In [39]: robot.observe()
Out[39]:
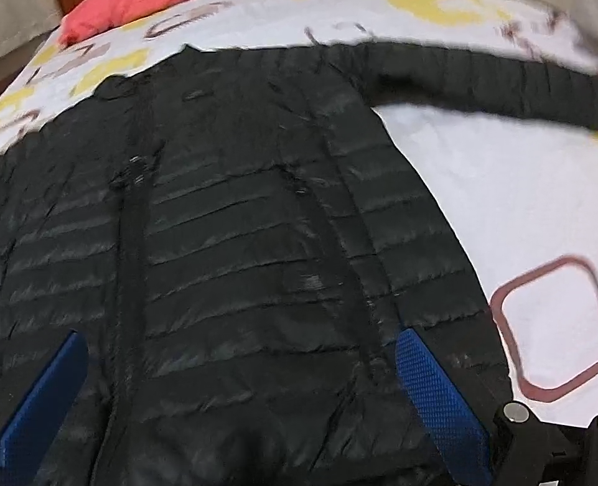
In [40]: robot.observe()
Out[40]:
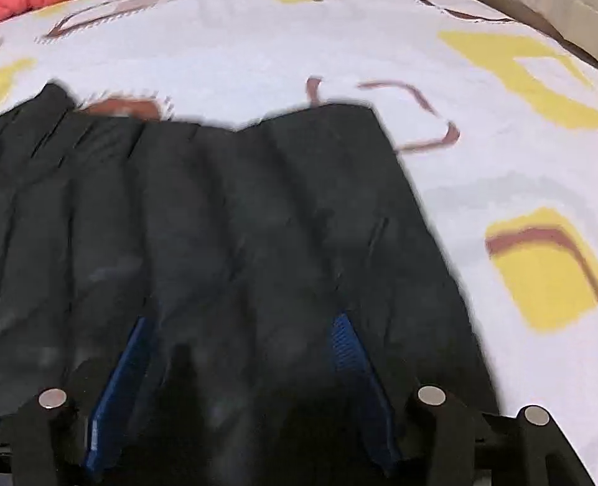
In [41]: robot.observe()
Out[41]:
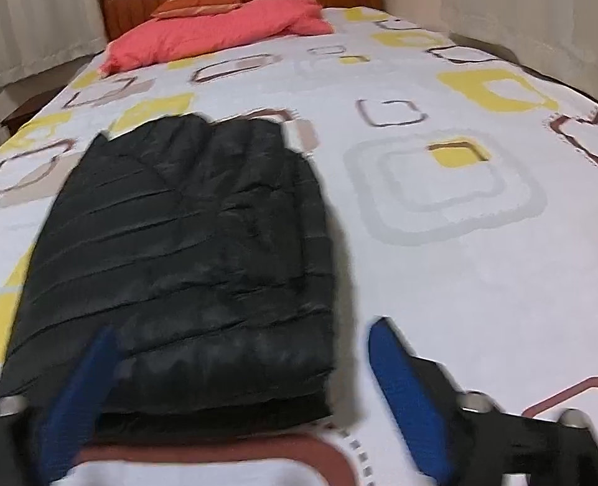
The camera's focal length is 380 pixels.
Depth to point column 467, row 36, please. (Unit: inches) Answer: 36.1 in
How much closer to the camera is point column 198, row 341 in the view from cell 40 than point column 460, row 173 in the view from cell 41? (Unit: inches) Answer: 12.4 in
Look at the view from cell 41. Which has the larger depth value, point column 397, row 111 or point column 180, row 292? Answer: point column 397, row 111
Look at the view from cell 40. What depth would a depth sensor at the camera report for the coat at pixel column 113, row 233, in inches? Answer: 6.8 in
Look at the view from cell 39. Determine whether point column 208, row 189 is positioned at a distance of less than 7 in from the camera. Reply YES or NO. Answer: NO
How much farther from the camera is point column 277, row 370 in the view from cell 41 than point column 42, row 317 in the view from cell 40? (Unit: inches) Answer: 2.0 in
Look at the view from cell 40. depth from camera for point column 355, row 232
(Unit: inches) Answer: 6.5 in
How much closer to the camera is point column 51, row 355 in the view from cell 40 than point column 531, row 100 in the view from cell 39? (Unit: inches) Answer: 9.2 in
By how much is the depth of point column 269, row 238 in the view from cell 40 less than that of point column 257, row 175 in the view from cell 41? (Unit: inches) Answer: 5.9 in
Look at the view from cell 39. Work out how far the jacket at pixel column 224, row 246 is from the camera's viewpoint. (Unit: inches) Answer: 11.0 in
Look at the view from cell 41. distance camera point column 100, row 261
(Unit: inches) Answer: 9.6 in
